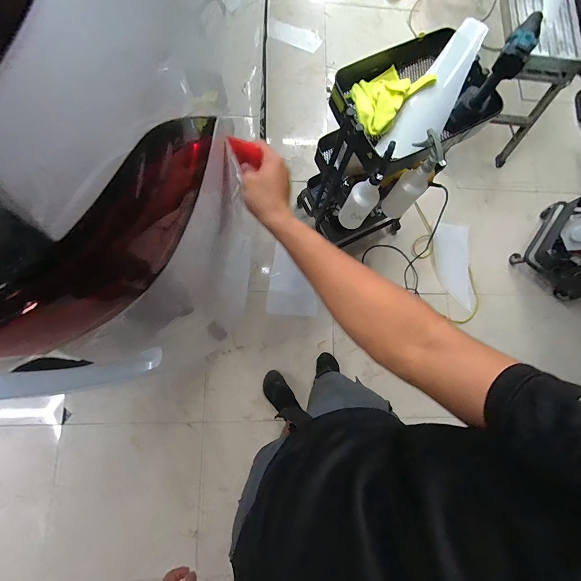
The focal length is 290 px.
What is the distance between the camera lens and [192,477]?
4.113 ft

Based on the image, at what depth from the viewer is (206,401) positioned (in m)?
1.305

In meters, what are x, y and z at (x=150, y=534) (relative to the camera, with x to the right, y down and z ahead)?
(-0.592, 1.033, 1.232)

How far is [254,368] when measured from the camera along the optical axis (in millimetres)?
1339

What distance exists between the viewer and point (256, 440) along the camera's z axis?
1261 mm

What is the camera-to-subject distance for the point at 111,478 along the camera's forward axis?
4.134ft

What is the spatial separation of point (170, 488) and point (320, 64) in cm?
236.8

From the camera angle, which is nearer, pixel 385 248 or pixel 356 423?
pixel 356 423

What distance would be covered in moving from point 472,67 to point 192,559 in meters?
1.997

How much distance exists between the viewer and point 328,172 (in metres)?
1.043

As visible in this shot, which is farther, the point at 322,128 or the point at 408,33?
the point at 408,33

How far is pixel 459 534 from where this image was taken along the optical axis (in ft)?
0.626

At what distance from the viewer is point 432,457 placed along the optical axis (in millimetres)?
259

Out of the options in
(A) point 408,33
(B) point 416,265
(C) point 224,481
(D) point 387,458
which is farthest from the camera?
(A) point 408,33

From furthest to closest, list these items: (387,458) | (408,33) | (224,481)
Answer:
1. (408,33)
2. (224,481)
3. (387,458)

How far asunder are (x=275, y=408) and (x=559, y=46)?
6.417 ft

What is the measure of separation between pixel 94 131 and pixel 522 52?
0.861 metres

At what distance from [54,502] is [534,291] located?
2401 mm

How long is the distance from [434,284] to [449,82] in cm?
92.1

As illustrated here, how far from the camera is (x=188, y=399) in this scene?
1302 millimetres

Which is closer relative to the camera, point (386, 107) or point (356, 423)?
point (356, 423)

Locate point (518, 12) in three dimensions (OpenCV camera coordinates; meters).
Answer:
(0.993, -1.213, 1.272)

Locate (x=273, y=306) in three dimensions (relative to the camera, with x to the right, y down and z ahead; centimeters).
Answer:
(-8.3, 7.5, 138.0)
